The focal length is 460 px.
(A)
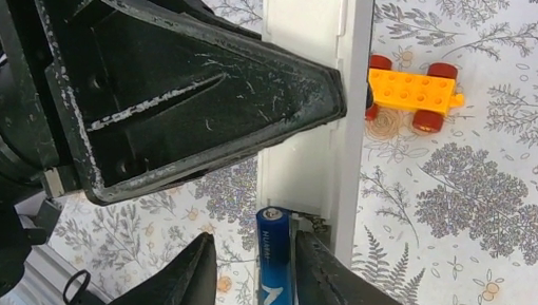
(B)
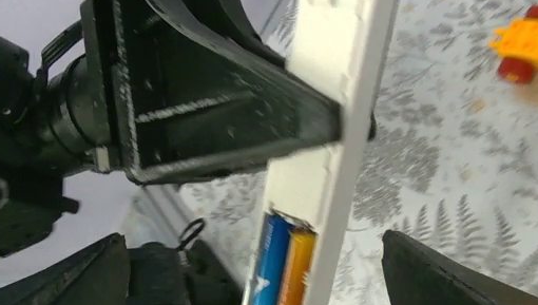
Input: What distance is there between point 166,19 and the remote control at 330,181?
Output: Best guess: 9 cm.
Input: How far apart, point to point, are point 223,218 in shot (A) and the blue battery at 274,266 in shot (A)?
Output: Around 39 cm, point to point.
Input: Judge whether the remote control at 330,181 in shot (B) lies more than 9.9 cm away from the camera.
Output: Yep
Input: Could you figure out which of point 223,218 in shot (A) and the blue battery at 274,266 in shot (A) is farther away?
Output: The more distant is point 223,218 in shot (A).
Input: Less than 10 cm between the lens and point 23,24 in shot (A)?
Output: Nope
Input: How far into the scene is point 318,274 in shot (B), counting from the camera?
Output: It's about 17 cm away.
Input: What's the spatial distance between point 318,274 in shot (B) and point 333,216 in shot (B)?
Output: About 2 cm, straight-line.
